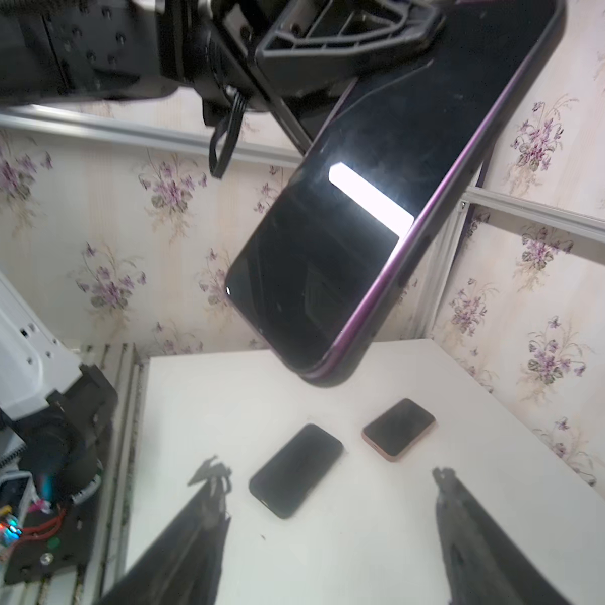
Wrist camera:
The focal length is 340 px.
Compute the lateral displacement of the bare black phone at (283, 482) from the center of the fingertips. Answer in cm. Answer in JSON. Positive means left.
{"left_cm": 6.1}

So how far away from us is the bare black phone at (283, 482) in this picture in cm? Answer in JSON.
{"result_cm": 47.5}

